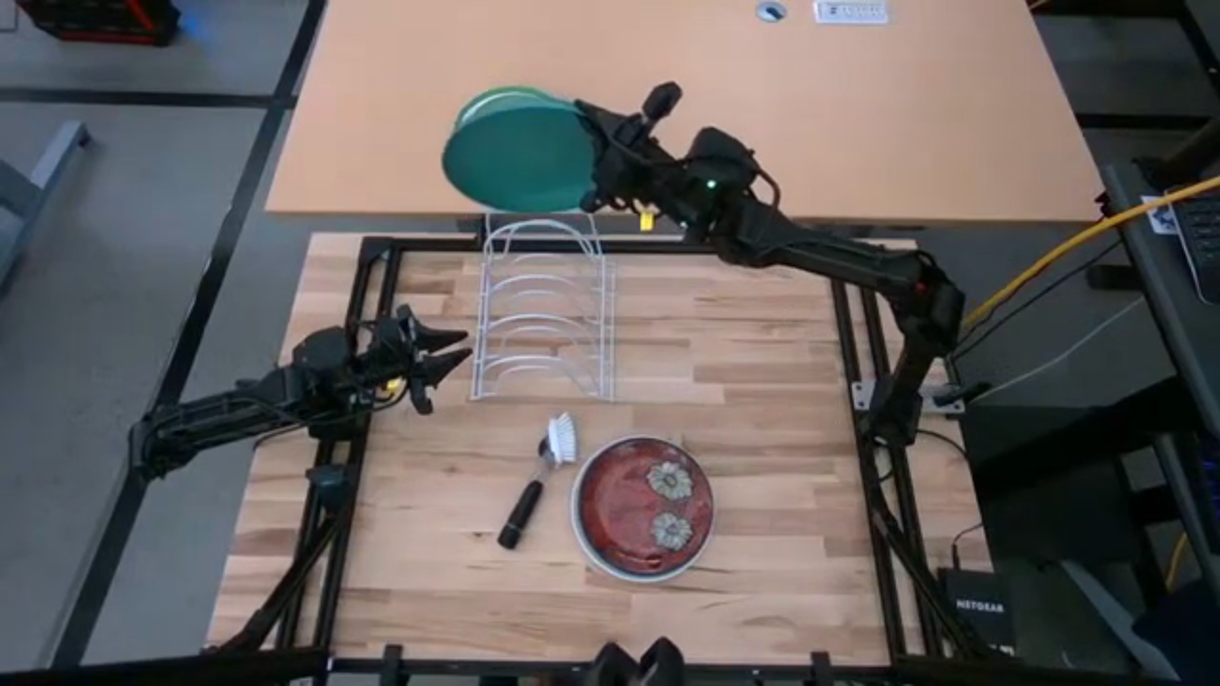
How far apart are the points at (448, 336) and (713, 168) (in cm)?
49.8
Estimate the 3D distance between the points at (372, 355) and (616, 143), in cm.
46.4
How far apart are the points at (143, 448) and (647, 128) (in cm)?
84.4
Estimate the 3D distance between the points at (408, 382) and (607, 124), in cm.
44.3
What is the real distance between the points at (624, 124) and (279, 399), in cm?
60.9
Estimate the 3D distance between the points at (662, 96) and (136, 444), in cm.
88.3
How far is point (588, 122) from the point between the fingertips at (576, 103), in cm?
3.0
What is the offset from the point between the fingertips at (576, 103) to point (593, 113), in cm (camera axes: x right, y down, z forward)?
2.1, 1.7, -1.6
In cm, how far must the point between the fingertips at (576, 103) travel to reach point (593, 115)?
3.2
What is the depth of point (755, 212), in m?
0.707
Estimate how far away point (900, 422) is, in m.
0.915
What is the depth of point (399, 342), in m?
0.847
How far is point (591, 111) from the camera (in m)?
0.717
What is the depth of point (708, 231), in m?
0.748
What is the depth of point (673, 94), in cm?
65.8
